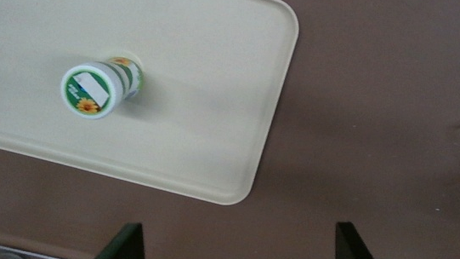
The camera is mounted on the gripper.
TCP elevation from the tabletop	26.3 cm
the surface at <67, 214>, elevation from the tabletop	0.0 cm
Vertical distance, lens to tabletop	39.8 cm
